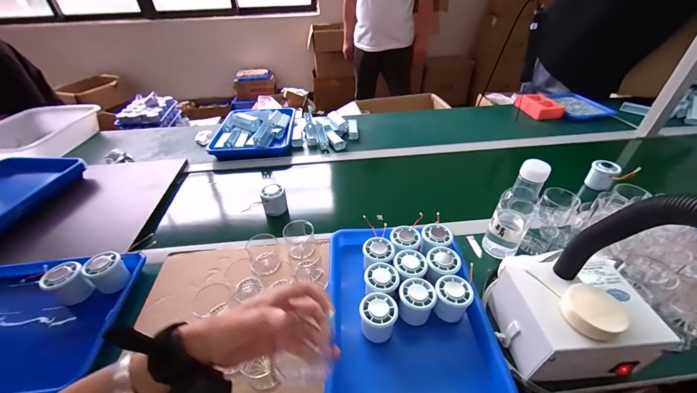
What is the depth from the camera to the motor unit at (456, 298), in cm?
48.7
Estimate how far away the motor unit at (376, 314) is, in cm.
46.5
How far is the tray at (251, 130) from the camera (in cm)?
101.9
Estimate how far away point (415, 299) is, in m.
0.460
